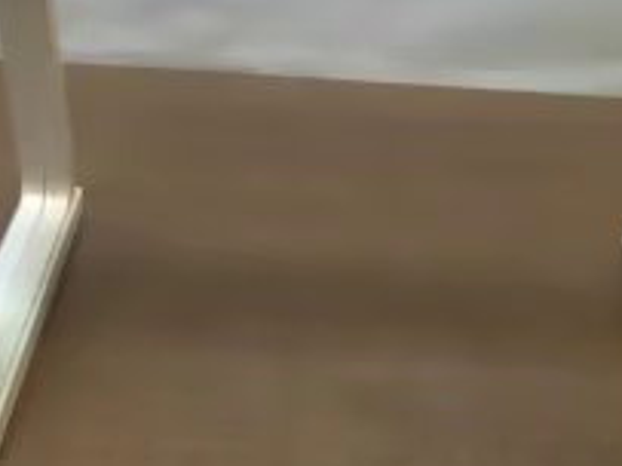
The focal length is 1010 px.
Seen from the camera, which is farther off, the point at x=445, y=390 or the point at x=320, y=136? The point at x=320, y=136
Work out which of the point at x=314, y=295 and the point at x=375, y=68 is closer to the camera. The point at x=314, y=295
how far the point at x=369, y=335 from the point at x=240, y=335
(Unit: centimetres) Approx. 5.3 centimetres
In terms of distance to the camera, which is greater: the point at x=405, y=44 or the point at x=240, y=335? The point at x=405, y=44
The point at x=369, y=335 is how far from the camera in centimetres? Approx. 41.6 centimetres
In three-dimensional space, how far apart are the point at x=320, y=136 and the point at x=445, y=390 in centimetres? Approx. 21.6 centimetres
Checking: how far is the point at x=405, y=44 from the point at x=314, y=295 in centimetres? Approx. 24.6 centimetres
